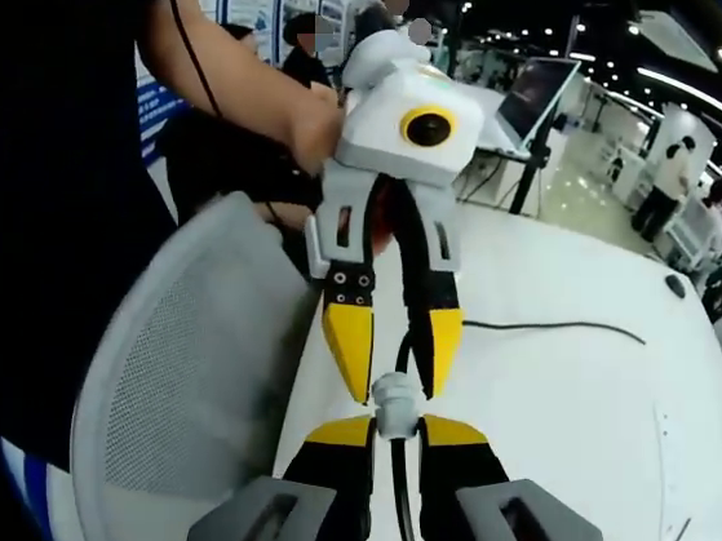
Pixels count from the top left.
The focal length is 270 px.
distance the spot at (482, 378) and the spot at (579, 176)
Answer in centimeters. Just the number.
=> 421.3
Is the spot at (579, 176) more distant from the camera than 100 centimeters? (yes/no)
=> yes
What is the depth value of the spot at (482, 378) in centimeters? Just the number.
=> 28.7
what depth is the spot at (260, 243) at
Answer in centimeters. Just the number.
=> 32.8
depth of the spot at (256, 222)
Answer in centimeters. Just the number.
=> 31.9
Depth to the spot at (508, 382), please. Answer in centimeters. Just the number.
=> 28.1
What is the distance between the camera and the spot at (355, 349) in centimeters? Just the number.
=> 12.3
